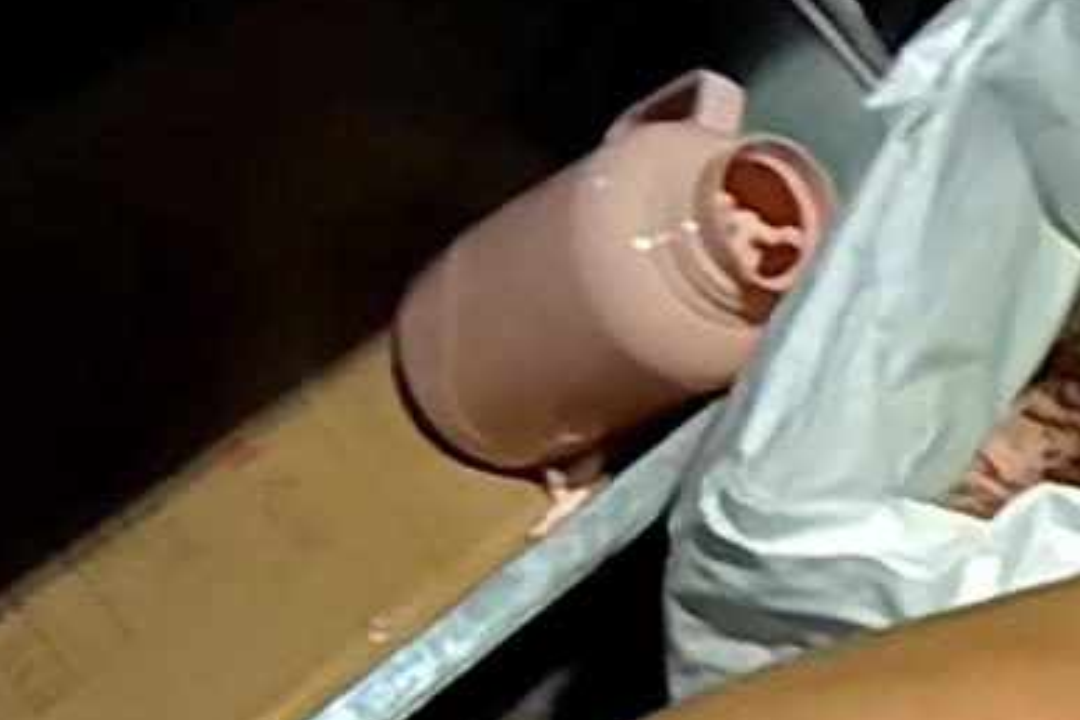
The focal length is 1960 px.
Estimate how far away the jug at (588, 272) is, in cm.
95.7
